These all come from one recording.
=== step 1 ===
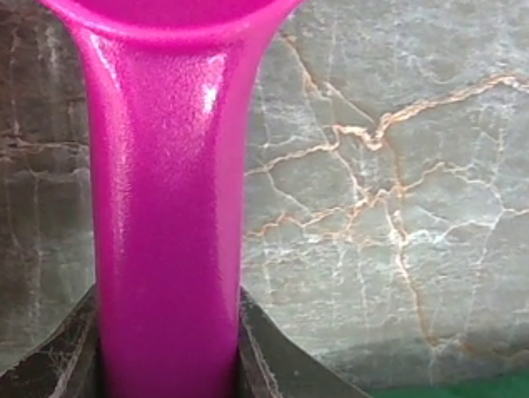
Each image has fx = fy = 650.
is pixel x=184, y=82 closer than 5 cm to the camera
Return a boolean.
False
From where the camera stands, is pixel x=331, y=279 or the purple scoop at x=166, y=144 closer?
The purple scoop at x=166, y=144, by the look of it.
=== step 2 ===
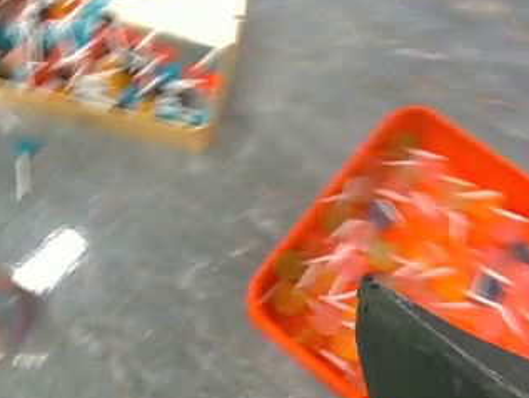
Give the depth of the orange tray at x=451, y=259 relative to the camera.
Its depth is about 47.9 cm.
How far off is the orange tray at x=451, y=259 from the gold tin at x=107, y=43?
The distance is about 30.5 cm.
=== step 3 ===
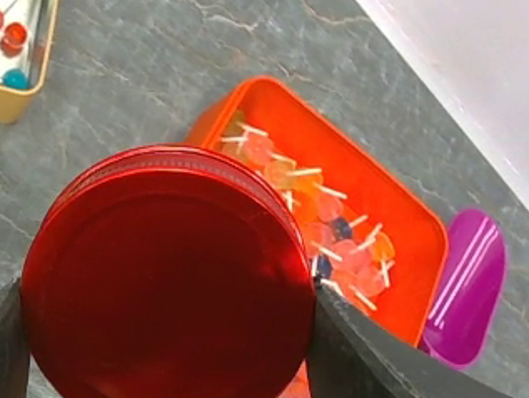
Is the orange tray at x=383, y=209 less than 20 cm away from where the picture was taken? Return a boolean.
False
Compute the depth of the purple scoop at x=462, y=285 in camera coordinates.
49.1 cm, roughly.
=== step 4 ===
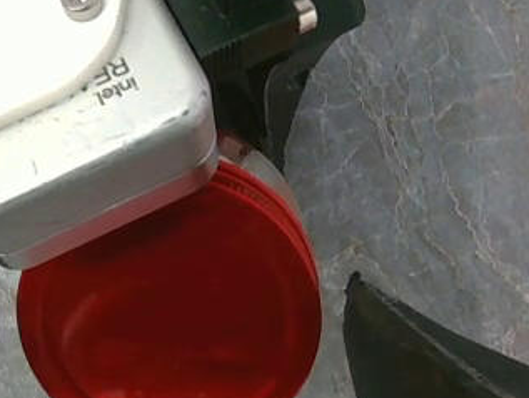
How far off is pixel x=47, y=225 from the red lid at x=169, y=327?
My estimate is 4.8 cm.
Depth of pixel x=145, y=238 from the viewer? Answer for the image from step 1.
Close to 9.8 cm.
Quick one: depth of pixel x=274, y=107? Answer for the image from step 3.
Depth: 43.7 cm.
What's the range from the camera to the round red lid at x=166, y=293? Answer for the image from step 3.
Approximately 12.9 cm.
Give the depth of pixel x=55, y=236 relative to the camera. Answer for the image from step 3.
12.4 cm, roughly.
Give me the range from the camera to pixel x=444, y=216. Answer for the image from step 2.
Depth: 48.7 cm.
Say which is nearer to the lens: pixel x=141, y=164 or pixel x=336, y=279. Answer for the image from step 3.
The closer one is pixel x=141, y=164.
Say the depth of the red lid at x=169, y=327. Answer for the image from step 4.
13.1 cm or so.
